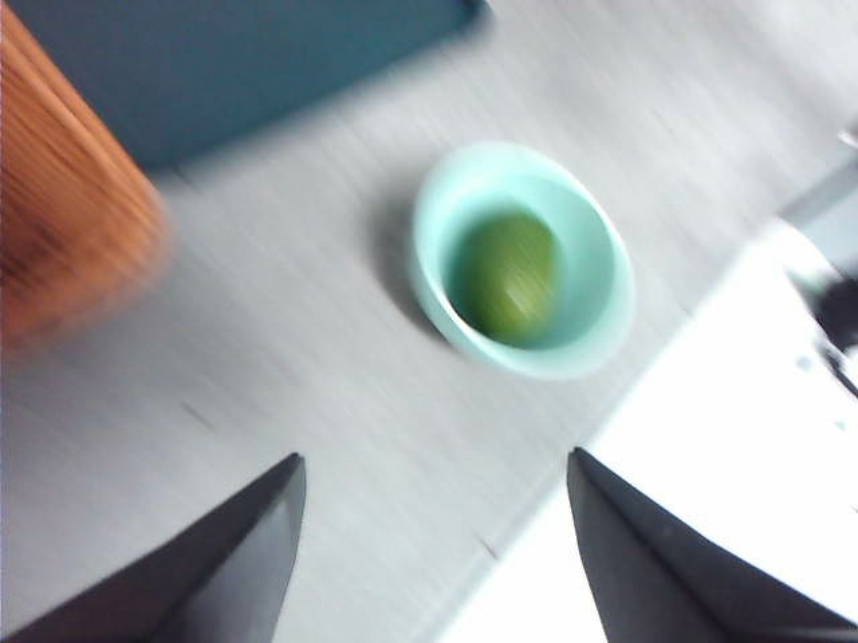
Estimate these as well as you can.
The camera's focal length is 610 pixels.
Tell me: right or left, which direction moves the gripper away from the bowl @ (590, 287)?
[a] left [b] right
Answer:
a
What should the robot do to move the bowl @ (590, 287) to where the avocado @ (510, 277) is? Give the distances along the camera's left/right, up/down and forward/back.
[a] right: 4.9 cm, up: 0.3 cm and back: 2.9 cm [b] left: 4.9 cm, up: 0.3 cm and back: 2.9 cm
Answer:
b
